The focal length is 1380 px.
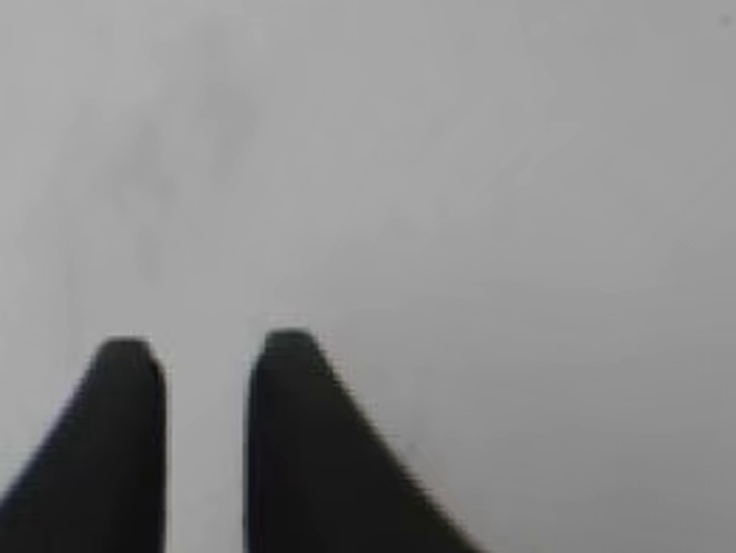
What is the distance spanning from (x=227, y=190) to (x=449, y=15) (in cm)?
4.2

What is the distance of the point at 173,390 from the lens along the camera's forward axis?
196mm

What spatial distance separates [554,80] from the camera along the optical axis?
0.207 m

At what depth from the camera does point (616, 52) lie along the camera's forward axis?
0.209 m

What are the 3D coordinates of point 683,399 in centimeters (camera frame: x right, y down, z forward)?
(4.5, 1.7, 20.7)

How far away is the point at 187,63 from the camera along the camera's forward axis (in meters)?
0.199

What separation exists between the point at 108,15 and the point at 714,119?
0.298 ft

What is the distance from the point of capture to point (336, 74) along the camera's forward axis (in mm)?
202

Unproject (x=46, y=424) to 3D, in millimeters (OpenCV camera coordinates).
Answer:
(-45, 21, 193)

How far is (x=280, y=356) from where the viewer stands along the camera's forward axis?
0.378 ft

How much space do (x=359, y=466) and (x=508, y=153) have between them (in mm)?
115

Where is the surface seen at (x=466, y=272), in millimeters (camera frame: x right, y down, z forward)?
(14, -1, 203)

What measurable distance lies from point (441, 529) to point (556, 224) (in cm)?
12.0

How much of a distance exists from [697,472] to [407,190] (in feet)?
0.187

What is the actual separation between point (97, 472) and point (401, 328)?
11.0cm

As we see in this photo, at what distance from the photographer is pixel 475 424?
20.2 centimetres

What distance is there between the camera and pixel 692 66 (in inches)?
8.28

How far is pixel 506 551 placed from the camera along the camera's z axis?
0.661 feet
